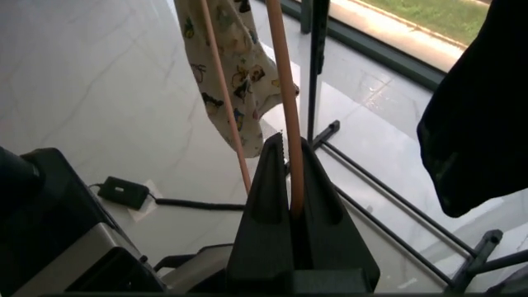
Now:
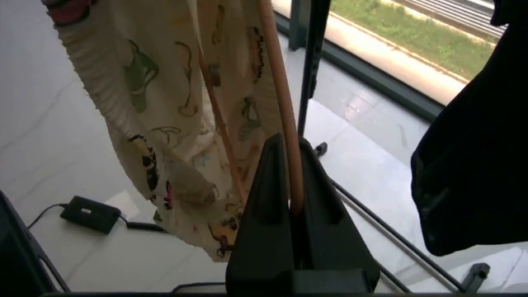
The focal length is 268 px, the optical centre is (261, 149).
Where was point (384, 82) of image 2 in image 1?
[397, 60]
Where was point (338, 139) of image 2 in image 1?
[350, 117]
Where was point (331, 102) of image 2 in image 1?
[342, 82]
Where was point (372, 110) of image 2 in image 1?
[385, 87]
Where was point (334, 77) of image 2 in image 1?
[346, 58]
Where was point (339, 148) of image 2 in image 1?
[352, 125]
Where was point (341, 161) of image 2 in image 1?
[354, 138]
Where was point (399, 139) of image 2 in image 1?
[413, 115]
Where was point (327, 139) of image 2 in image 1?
[340, 117]
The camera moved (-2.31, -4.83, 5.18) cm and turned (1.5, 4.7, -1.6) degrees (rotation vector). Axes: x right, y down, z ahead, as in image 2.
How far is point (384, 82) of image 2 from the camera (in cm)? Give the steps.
Same point in image 1: (397, 60)
Lens distortion: small
Without the rotation = (397, 60) rotated by (-1.5, -4.7, 1.6) degrees = (372, 74)
Shift in x = 372 - 384 = -12 px
Pixels from centre = 372 - 261 = 111 px
Depth = (focal length * move right - pixels from centre * move ahead) / shift = (268 * (-2.31) - 111 * 5.18) / (-12) = (-619.08 - 574.98) / (-12) = -1194.06 / (-12) = 99.5 cm
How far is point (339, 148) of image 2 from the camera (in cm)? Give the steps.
Same point in image 1: (352, 125)
Lens distortion: small
Without the rotation = (352, 125) rotated by (-1.5, -4.7, 1.6) degrees = (328, 135)
Shift in y = 135 - 148 = -13 px
Pixels from centre = 135 - 149 = -14 px
Depth = (focal length * move down - pixels from centre * move ahead) / shift = (268 * (-4.83) - (-14) * 5.18) / (-13) = (-1294.44 - (-72.52)) / (-13) = -1221.92 / (-13) = 94.0 cm
